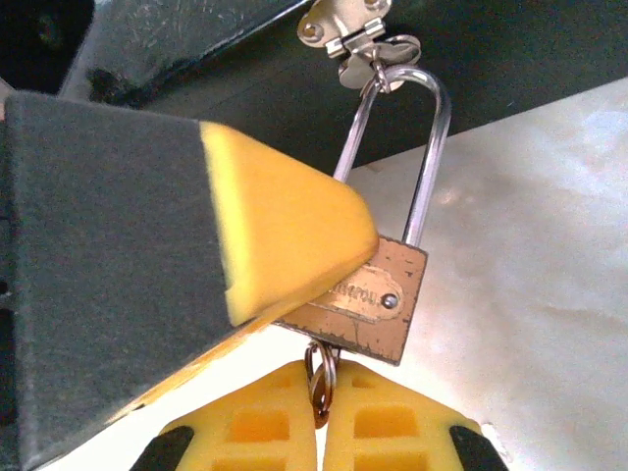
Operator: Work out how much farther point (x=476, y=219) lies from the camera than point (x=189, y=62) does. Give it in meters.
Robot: roughly 0.034 m
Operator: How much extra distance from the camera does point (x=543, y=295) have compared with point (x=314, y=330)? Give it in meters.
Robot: roughly 0.046 m
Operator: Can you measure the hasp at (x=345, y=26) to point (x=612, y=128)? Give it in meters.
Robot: roughly 0.095 m
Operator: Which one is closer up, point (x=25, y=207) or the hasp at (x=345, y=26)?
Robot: point (x=25, y=207)
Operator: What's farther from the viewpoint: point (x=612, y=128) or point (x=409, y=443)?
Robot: point (x=612, y=128)
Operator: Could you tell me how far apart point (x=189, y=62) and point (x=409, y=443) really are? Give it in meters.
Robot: roughly 0.104 m
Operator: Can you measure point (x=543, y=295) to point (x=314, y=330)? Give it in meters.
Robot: roughly 0.087 m
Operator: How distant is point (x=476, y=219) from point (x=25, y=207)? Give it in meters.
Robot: roughly 0.130 m
